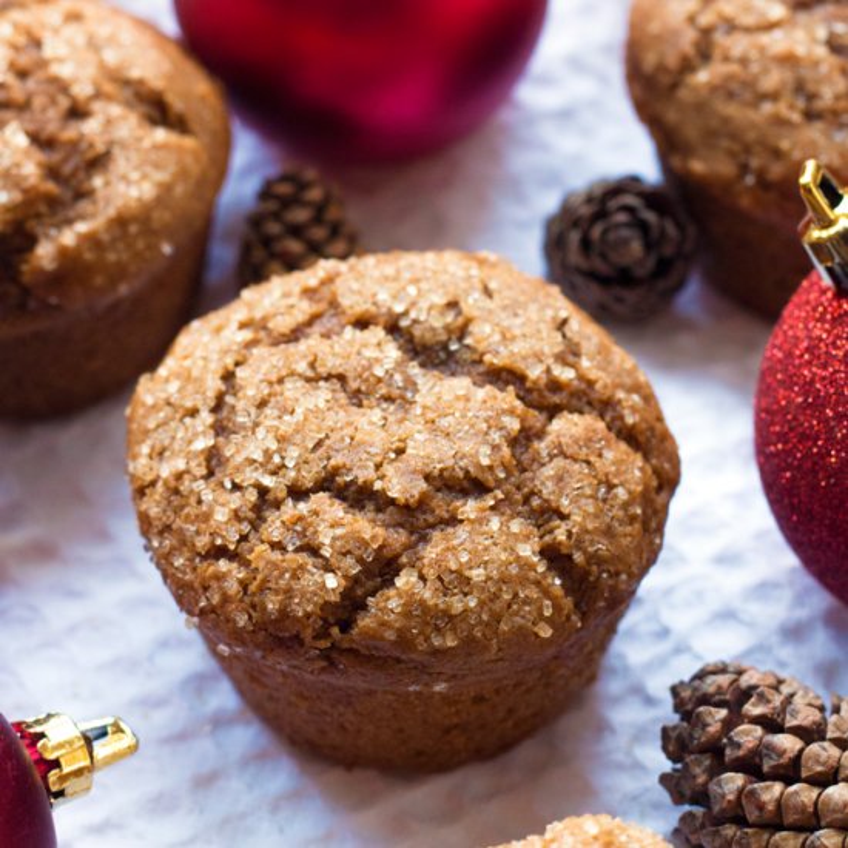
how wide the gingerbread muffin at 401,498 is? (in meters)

0.072 meters.

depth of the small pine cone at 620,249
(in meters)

0.338 meters.

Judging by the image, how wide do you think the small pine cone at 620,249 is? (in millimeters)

24 millimeters.

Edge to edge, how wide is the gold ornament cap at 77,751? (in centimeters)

1.2 centimeters.

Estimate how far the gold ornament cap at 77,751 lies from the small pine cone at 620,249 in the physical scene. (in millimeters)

129 millimeters.

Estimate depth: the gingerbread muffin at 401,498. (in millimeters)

275 millimeters.

